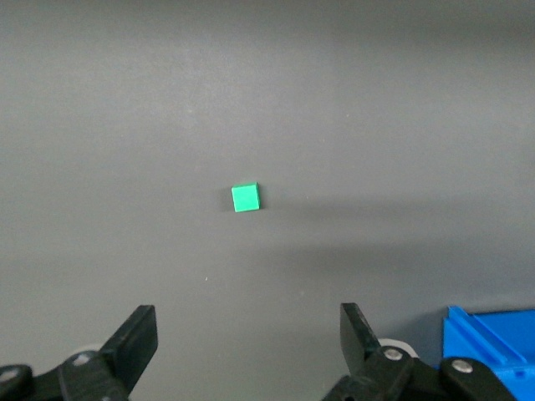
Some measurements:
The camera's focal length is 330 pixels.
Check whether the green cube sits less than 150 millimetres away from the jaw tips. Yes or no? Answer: no
